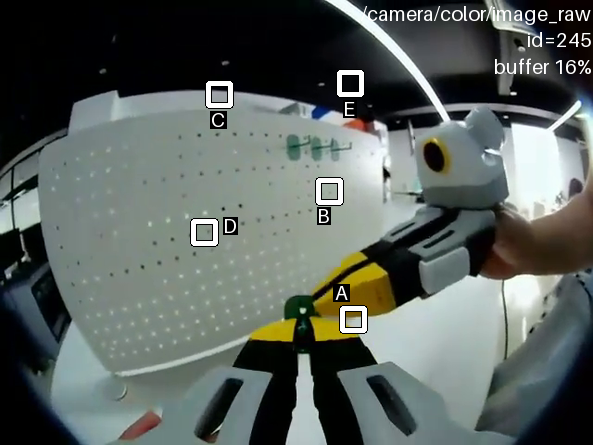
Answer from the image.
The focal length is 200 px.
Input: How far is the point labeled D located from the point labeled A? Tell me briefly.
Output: About 303 mm apart.
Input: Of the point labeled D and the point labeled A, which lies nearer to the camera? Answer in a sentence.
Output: It's the point labeled D.
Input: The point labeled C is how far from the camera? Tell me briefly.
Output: Around 2199 mm.
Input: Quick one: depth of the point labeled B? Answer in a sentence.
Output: It's 373 mm away.
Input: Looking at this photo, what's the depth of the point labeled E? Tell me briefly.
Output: About 2712 mm.
